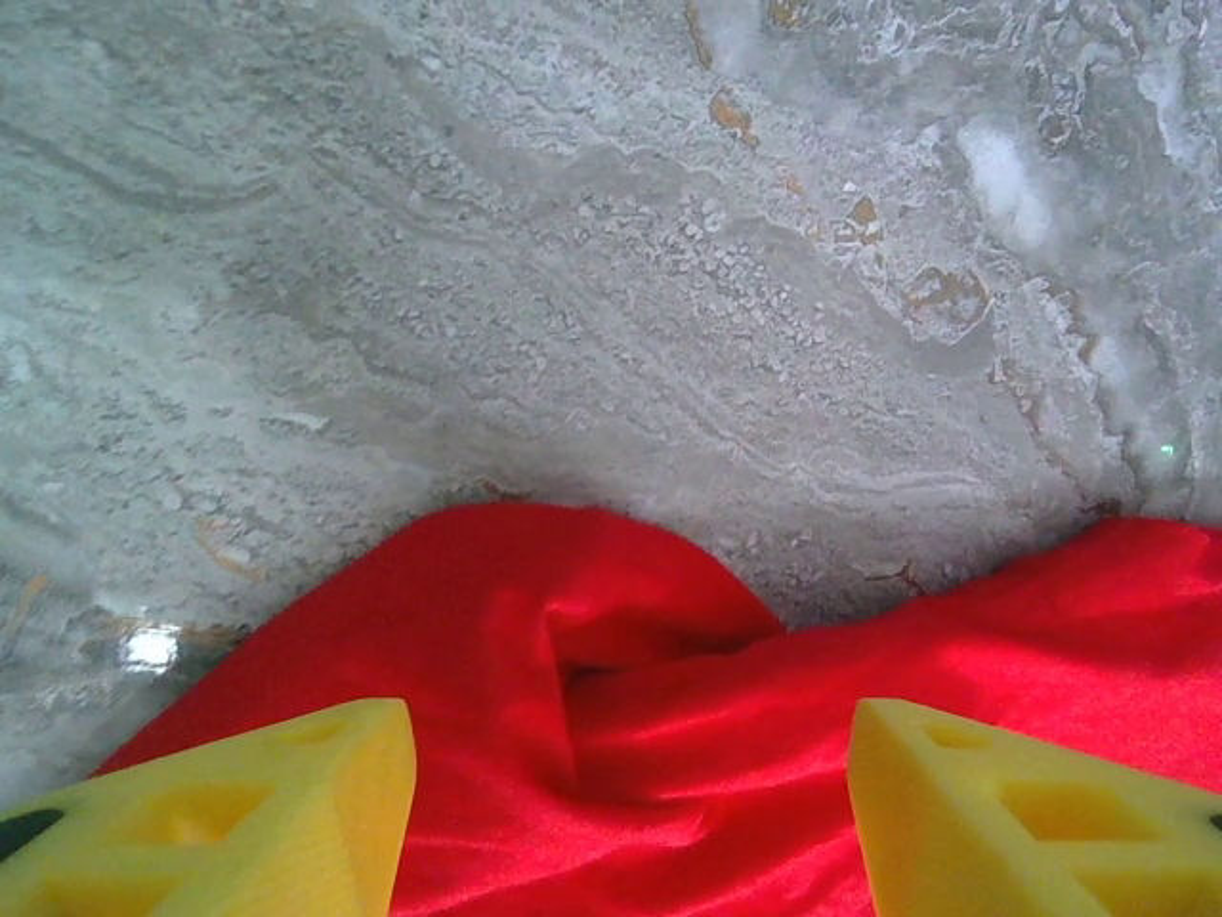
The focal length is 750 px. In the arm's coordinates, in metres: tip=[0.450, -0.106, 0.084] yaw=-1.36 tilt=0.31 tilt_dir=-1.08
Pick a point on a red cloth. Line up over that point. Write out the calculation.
Red cloth: pixel (631, 740)
Where the gripper would land: (548, 556)
Gap right in the image ~ 0.013 m
Gap up in the image ~ -0.036 m
Image right, in the arm's axes = (cos(yaw), sin(yaw)) = (cos(-1.36), sin(-1.36)) = (0.209, -0.978)
Image up, in the arm's axes = (-sin(yaw), cos(yaw)) = (0.978, 0.209)
Move = gap right * image right + gap up * image up = 0.013 * (0.209, -0.978) + (-0.036) * (0.978, 0.209) = (-0.032, -0.020) m
Target = tip + move = (0.450, -0.106) + (-0.032, -0.020) = (0.418, -0.126) m
Distance to move = sqrt((-0.032)**2 + (-0.020)**2) = 0.038 m
Lined up already (within 0.02 m)? 0.038 >= 0.02, so no
